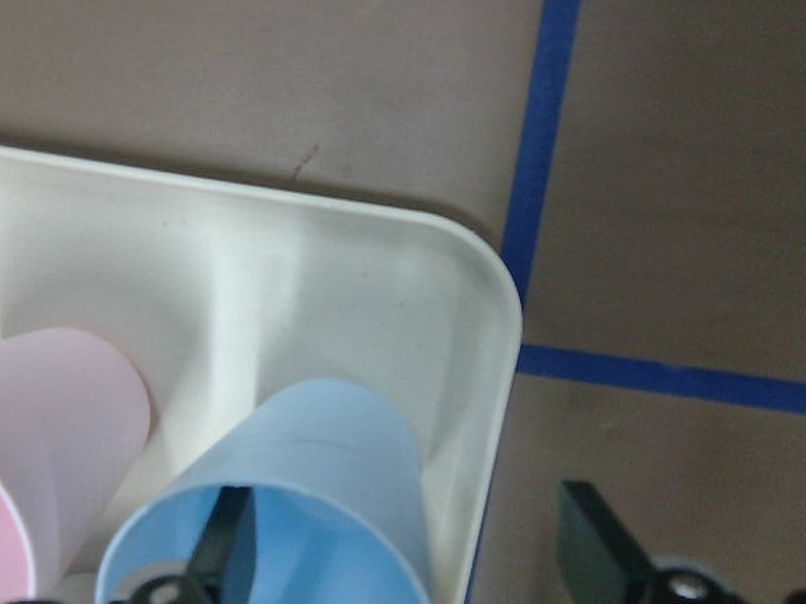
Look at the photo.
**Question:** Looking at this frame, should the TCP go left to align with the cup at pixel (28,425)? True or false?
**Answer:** True.

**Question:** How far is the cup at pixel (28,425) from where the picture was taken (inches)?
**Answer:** 6.2in.

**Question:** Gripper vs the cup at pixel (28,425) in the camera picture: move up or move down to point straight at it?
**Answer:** Up.

